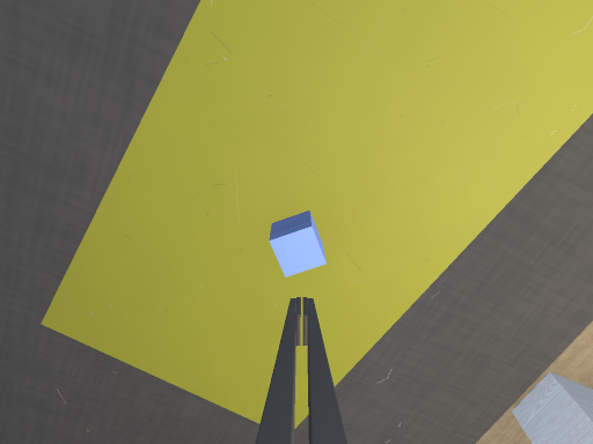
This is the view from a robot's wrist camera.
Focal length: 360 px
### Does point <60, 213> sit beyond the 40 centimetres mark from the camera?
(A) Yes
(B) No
B

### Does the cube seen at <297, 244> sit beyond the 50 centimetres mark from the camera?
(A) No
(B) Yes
A

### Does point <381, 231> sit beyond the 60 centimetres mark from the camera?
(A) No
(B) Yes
A

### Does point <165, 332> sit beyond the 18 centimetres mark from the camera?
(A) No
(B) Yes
B

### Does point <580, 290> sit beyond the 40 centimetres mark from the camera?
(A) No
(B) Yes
A

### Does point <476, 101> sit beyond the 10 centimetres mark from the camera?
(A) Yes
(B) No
A

